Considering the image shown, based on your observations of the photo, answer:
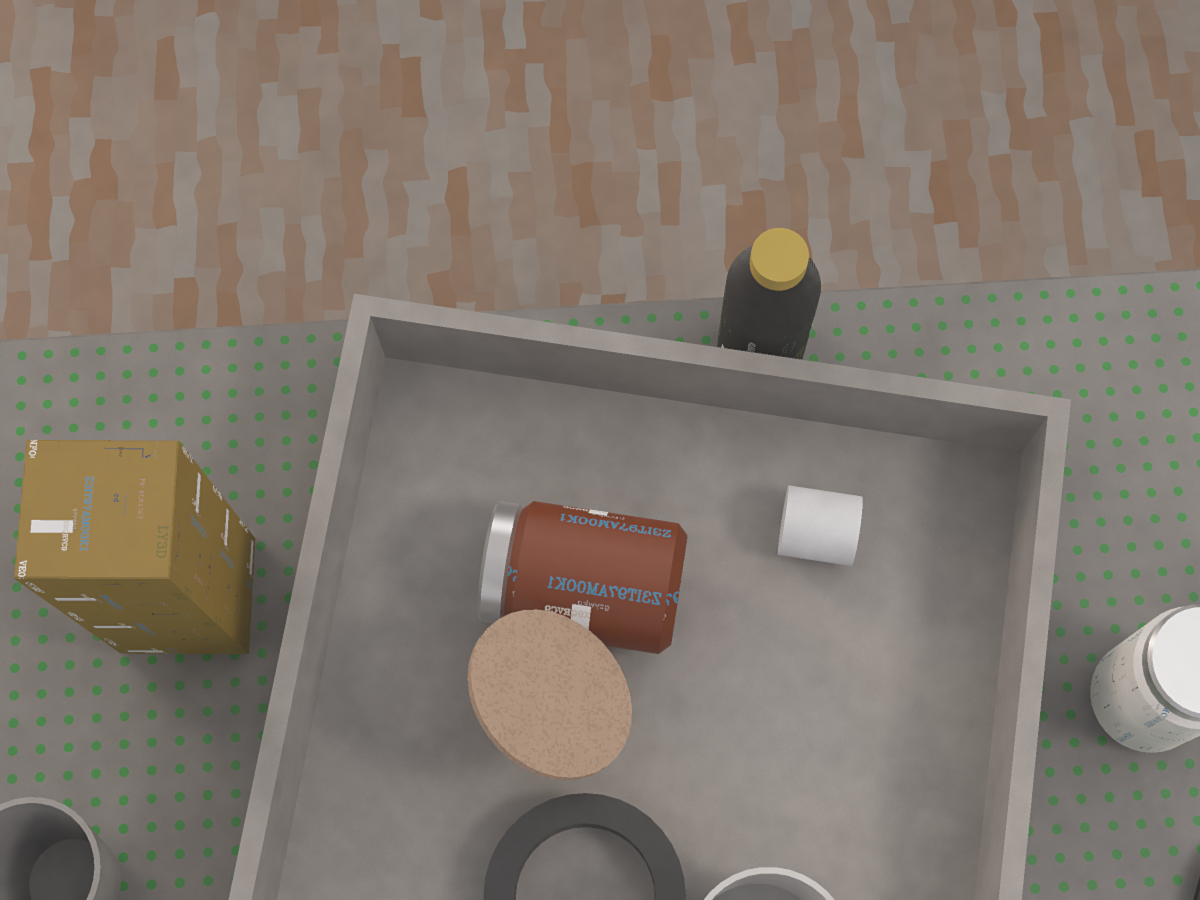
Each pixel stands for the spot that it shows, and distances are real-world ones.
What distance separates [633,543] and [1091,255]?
4.087 feet

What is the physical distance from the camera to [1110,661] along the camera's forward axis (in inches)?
41.60

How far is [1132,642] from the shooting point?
1.02 metres

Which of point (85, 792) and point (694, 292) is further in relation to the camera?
point (694, 292)

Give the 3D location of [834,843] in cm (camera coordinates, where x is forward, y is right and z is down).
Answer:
(107.3, 12.9, 21.7)

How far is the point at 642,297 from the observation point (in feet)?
7.02

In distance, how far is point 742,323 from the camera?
105.8 cm

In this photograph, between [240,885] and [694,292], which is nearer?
[240,885]

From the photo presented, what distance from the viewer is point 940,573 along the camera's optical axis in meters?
1.11

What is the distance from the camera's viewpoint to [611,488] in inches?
44.48

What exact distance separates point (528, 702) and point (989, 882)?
26.2cm

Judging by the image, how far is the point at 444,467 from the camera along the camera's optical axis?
3.721ft

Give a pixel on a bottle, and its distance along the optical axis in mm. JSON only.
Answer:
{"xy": [770, 297], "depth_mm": 1031}

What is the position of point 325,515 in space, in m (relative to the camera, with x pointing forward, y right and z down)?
(1.053, -0.148, 0.035)

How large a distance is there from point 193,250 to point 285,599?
1121mm

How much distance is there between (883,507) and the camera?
112.5cm

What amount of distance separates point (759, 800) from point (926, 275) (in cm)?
116.3

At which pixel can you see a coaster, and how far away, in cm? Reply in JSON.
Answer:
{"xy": [549, 695], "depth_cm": 101.6}

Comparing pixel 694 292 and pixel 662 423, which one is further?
pixel 694 292
